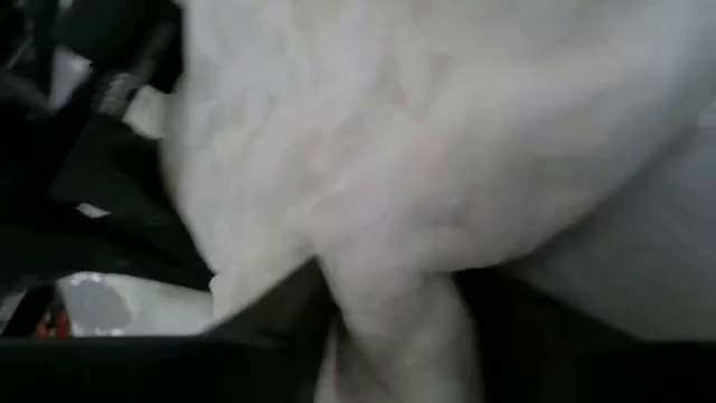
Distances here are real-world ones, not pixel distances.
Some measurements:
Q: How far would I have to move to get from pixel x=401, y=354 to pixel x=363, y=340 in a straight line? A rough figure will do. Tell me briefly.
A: Measured point to point, pixel x=401, y=354 and pixel x=363, y=340 are 1cm apart.
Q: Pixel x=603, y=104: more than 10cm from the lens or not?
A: No.
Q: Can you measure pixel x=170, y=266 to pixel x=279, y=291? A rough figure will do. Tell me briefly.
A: Between pixel x=170, y=266 and pixel x=279, y=291, the distance is 10cm.
